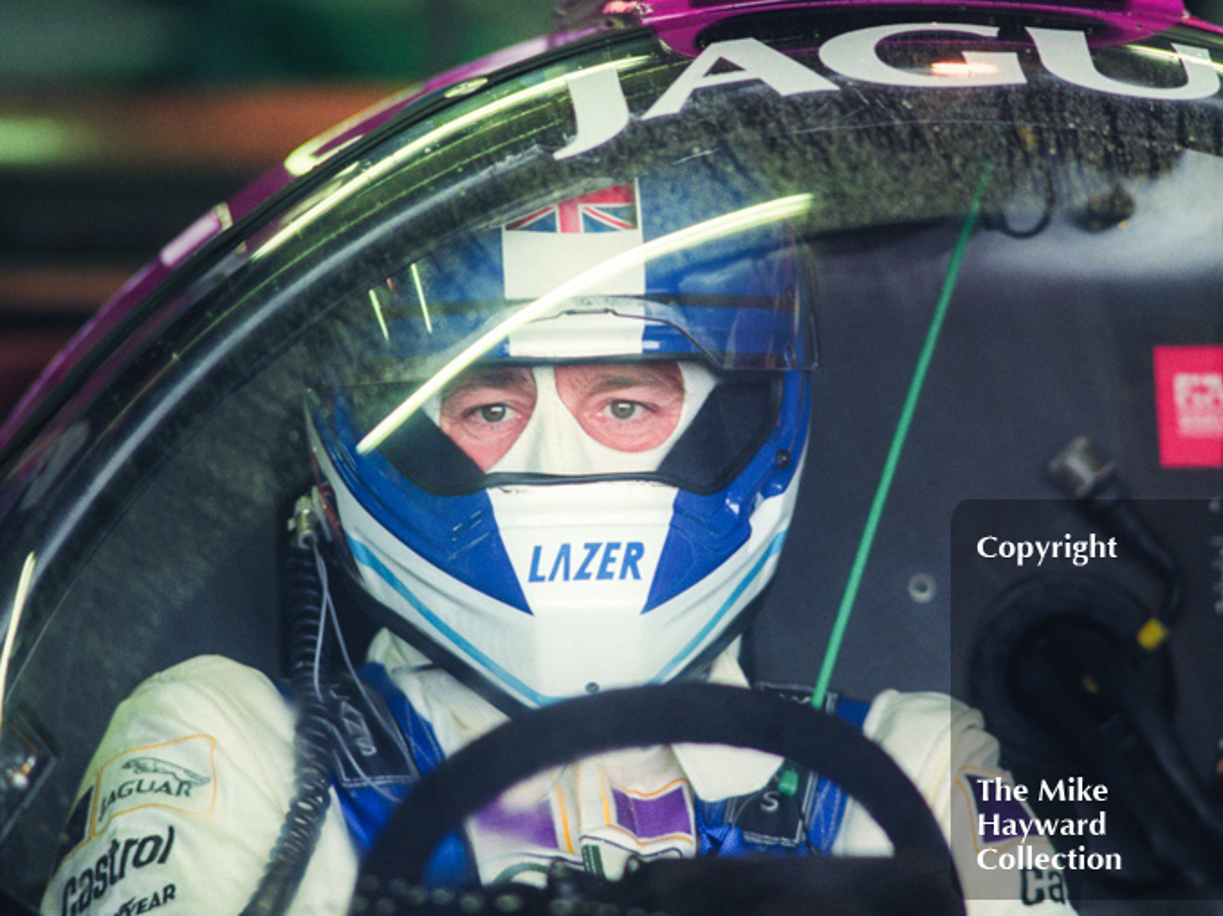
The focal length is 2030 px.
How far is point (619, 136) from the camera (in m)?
0.93
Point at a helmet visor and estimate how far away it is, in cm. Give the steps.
Location: (572, 352)
Edge pixels: (323, 388), (810, 320)
Size in pixels = √((810 − 323)² + (388 − 320)²) = 492 px
Physical size ≈ 24.7 cm
Distance from the camera = focal length × physical size / size in pixels = 2030 × 24.7 / 492 = 101.9 cm
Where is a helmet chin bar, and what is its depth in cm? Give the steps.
Location: (489, 686)
Edge pixels: (349, 599), (749, 675)
Size in pixels = √((749 − 349)² + (675 − 599)²) = 407 px
Physical size ≈ 20.9 cm
Distance from the camera = focal length × physical size / size in pixels = 2030 × 20.9 / 407 = 104.2 cm
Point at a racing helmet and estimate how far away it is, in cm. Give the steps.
Location: (570, 437)
Edge pixels: (397, 632), (794, 199)
Size in pixels = √((794 − 397)² + (632 − 199)²) = 587 px
Physical size ≈ 29.5 cm
Distance from the camera = focal length × physical size / size in pixels = 2030 × 29.5 / 587 = 102.0 cm
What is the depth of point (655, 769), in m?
0.98
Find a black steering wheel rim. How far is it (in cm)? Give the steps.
Location: (653, 727)
Edge pixels: (410, 792), (881, 749)
Size in pixels = √((881 − 410)² + (792 − 749)²) = 473 px
Physical size ≈ 21.0 cm
Distance from the camera = focal length × physical size / size in pixels = 2030 × 21.0 / 473 = 90.1 cm
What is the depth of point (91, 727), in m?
0.95
